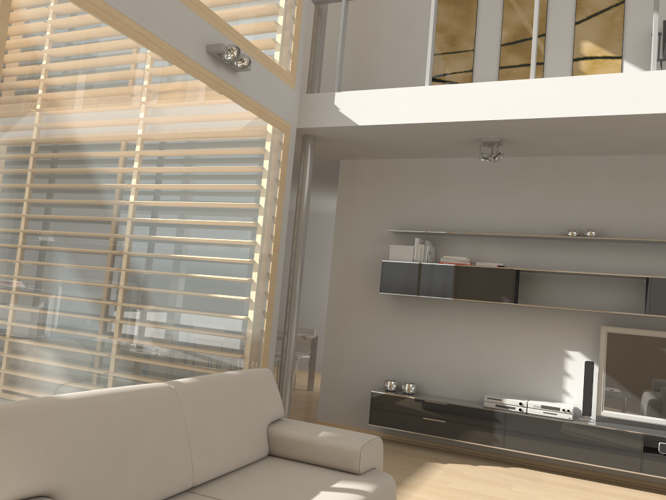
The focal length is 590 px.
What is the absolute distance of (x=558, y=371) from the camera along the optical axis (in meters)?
5.09

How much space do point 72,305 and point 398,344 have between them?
3.37 m

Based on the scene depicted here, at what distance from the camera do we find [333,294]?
6003 millimetres

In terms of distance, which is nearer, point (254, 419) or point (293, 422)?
point (254, 419)

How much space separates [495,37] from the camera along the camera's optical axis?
563cm

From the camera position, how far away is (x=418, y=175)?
5.78m

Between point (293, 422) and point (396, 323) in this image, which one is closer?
point (293, 422)

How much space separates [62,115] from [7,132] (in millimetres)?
325

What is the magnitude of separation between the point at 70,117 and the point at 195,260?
1283 mm

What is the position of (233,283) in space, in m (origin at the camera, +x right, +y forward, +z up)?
(-0.73, 4.35, -0.25)

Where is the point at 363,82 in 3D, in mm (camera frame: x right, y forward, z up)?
(315, 6130, 1735)

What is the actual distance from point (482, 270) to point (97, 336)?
3.25 meters

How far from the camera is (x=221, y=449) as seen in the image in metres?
2.65

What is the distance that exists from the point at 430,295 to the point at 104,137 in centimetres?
316

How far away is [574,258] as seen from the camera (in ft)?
16.9

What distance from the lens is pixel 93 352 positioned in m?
3.14

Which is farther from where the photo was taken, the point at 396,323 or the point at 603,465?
the point at 396,323

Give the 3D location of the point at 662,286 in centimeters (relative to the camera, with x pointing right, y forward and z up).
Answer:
(254, 458, -28)

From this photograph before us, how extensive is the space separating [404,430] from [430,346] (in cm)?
81

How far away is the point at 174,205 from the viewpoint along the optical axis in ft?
12.1

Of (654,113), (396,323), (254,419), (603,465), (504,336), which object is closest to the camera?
(254,419)

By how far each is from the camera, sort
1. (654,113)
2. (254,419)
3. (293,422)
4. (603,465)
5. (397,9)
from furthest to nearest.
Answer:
(397,9) > (603,465) > (654,113) > (293,422) > (254,419)

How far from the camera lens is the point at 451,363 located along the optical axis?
545 centimetres
